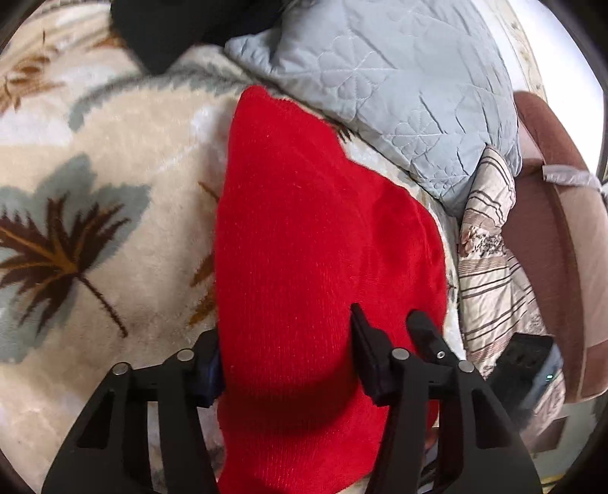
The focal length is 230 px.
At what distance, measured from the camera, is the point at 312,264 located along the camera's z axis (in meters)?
0.094

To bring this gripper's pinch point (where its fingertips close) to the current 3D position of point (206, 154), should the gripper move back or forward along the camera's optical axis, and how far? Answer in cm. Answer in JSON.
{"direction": "forward", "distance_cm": 2.5}

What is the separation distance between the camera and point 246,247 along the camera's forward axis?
94 mm

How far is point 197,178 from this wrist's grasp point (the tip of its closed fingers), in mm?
109

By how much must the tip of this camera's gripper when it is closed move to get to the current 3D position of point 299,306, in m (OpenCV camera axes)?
(0.002, -0.013, -0.043)

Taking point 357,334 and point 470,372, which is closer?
point 470,372

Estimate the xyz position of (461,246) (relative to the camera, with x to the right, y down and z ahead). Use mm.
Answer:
(313, -4, 357)

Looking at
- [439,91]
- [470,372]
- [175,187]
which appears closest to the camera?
[470,372]

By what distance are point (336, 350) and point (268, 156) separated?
9.9 cm

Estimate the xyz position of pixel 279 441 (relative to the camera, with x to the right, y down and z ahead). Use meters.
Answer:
(-0.006, 0.079, 0.072)

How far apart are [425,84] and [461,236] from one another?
0.918 ft

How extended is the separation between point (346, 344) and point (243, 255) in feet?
0.186

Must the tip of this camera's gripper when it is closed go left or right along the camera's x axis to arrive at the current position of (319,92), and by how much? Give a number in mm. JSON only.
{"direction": "right", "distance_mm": 29}

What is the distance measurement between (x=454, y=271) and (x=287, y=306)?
0.395 metres

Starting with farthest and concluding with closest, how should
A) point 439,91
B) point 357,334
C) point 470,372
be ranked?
point 439,91 > point 357,334 > point 470,372

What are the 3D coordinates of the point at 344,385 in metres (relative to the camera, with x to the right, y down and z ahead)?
(0.022, 0.058, 0.086)

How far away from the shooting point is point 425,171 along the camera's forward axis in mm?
330

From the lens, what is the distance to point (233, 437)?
0.076 m

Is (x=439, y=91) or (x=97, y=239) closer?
(x=97, y=239)

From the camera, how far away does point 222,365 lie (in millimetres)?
81

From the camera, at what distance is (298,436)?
0.074 meters

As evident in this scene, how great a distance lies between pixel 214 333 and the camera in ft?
0.296

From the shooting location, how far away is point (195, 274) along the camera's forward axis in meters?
0.133

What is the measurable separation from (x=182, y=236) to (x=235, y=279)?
0.215ft

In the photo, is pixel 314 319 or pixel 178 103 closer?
pixel 314 319

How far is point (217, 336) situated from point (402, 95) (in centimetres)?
31.2

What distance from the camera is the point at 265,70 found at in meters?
0.199
